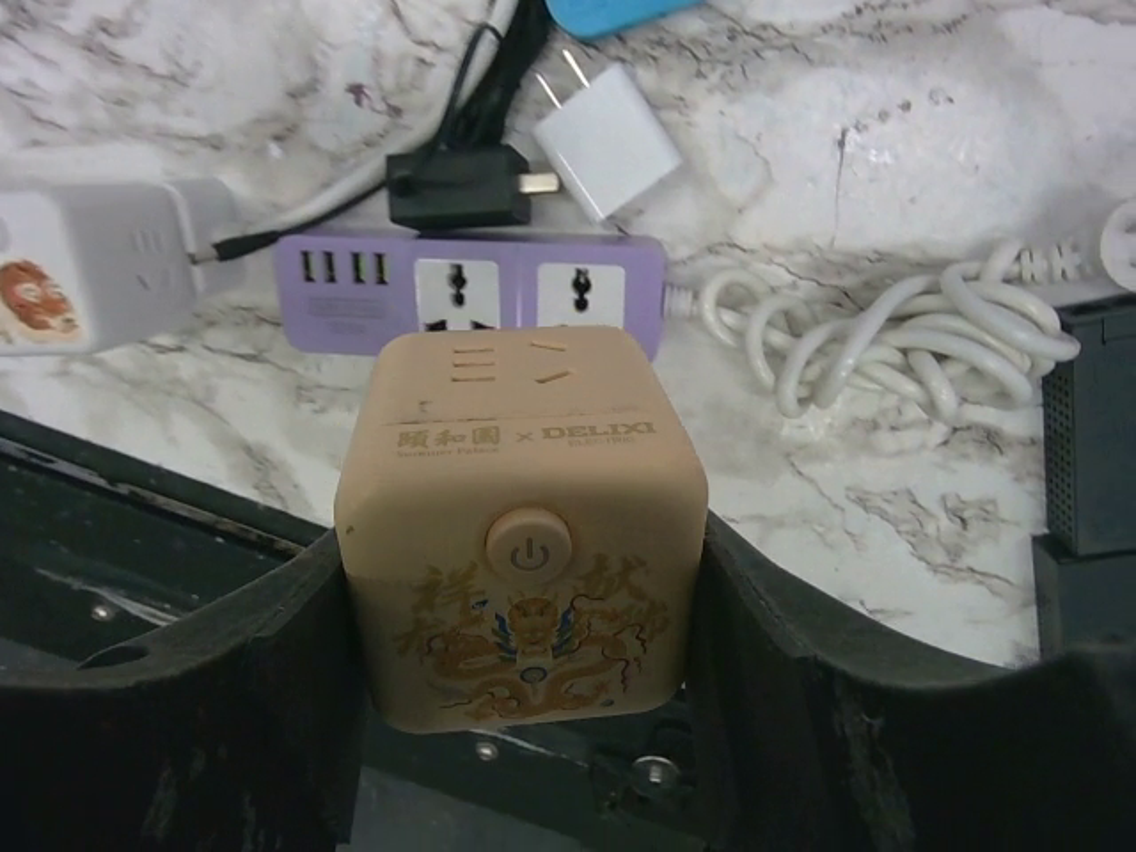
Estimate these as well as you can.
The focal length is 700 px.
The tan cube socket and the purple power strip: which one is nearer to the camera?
the tan cube socket
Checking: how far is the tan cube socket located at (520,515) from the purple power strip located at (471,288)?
19.0 cm
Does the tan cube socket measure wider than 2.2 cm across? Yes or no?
yes
